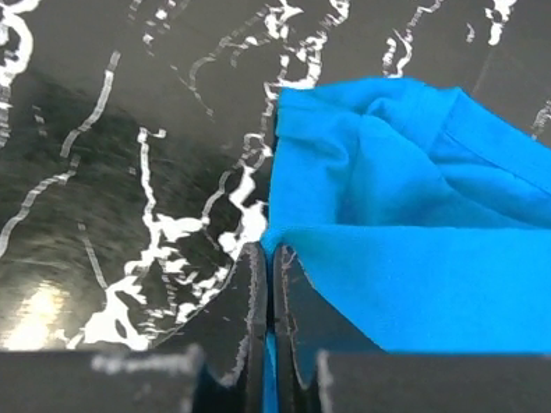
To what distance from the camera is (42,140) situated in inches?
9.64

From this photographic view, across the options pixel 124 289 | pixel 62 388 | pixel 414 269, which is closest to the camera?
pixel 62 388

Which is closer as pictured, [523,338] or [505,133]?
[523,338]

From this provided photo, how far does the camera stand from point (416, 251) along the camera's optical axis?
0.216 metres

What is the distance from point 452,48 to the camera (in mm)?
261

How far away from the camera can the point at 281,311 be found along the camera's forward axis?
9.8 cm

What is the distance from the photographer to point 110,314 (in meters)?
0.238

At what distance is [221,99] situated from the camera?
0.825ft

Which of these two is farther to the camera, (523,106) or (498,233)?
(523,106)

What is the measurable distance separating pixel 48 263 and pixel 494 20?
0.782 ft

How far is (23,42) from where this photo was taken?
24.9cm

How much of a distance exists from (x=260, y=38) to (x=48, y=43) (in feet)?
0.324

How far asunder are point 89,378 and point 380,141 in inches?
8.25

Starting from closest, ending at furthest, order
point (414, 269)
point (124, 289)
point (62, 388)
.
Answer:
point (62, 388) < point (414, 269) < point (124, 289)

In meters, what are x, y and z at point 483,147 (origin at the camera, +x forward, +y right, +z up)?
(0.249, 0.095, 0.027)

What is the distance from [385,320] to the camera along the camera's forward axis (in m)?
0.217

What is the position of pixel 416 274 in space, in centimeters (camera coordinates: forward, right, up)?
(21.7, 5.6, -2.7)

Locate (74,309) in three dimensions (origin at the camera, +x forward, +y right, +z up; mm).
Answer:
(237, -87, -44)

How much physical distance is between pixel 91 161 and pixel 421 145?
148mm

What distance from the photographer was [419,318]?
0.219 meters

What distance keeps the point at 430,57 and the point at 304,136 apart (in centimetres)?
7.6

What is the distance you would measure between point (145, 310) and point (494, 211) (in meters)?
0.160
